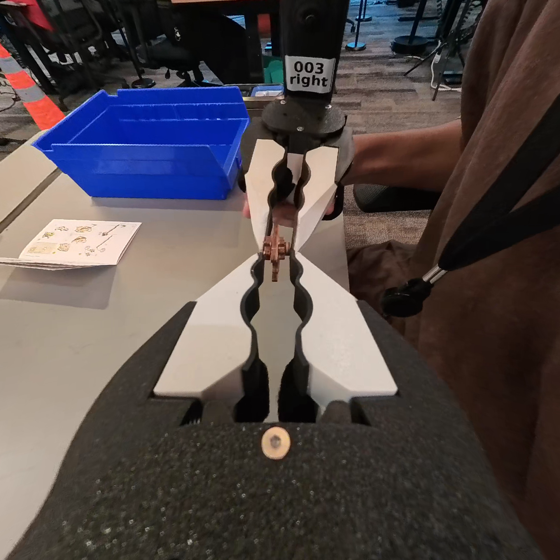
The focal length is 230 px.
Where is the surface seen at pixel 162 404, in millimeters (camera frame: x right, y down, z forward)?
(-30, 32, 60)

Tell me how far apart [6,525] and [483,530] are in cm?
35.0

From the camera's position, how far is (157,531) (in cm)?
3.9

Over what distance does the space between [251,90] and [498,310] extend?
1671mm

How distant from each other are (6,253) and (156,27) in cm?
208.0

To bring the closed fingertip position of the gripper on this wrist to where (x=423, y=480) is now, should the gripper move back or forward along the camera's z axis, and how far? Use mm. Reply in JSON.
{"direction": "back", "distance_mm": 108}

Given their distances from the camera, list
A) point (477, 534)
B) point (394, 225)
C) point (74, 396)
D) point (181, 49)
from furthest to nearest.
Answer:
1. point (181, 49)
2. point (394, 225)
3. point (74, 396)
4. point (477, 534)

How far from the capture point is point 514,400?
0.165 m

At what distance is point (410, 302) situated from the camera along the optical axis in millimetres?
184

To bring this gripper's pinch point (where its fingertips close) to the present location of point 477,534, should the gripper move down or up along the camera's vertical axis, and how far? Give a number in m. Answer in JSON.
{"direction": "down", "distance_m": 0.056}

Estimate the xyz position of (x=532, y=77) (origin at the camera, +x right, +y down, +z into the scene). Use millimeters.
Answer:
(155, -125, 145)

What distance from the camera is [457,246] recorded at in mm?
147

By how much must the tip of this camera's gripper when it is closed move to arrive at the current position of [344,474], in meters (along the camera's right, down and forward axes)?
(0.012, 0.052, -0.107)

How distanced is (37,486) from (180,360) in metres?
0.284

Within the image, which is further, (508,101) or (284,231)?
(284,231)

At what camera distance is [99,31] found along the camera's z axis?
2.135 meters

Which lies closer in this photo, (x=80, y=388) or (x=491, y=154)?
(x=491, y=154)

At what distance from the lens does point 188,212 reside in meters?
0.407

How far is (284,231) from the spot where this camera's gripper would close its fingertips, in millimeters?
220

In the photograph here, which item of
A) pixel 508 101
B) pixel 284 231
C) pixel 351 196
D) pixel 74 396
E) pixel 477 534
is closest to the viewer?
pixel 477 534

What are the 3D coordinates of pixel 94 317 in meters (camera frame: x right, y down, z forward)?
(-0.239, 0.048, 0.303)

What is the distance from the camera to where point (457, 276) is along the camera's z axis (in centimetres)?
21.1

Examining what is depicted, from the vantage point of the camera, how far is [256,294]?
0.341ft

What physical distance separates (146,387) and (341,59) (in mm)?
3794

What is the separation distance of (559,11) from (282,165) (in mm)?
177

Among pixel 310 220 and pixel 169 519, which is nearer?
pixel 169 519

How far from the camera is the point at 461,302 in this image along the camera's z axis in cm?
20.7
